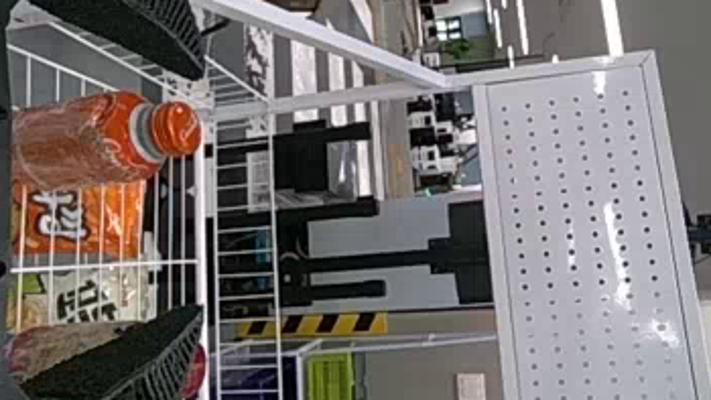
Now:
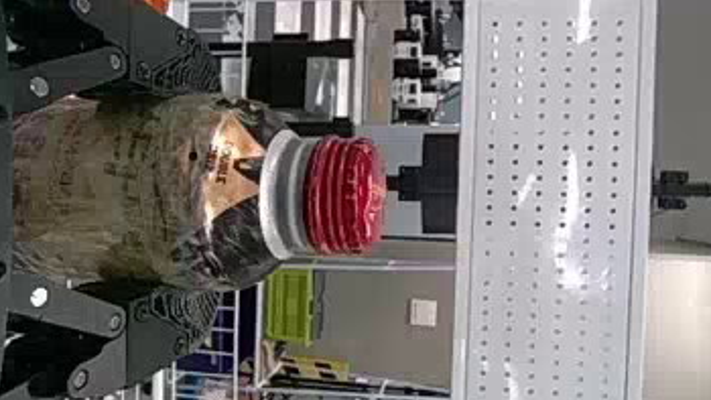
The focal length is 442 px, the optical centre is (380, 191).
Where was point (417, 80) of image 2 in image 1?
[434, 146]
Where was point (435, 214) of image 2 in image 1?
[470, 283]
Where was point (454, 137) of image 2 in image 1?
[478, 203]
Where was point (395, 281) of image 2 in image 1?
[437, 356]
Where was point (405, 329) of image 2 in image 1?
out of view
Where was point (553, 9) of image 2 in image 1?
[558, 88]
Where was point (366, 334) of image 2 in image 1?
out of view
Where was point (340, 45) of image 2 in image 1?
[357, 128]
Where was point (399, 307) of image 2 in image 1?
[444, 384]
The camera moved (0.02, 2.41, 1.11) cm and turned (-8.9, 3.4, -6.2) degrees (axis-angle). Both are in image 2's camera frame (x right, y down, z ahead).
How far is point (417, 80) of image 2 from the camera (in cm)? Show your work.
Same point in image 1: (434, 146)
Lens distortion: small
With the camera's turn undone = (434, 146) rotated by (8.9, -3.4, 6.2) degrees = (417, 80)
Disparity in x = 417 − 417 = 0 px, too small to triangulate
Depth ≈ 807.8 cm
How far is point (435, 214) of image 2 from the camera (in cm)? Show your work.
Same point in image 1: (470, 283)
Lens distortion: small
With the camera's turn undone = (470, 283) rotated by (8.9, -3.4, 6.2) degrees = (435, 220)
Disparity in y = 220 − 214 = 6 px, too small to triangulate
Depth ≈ 138.0 cm
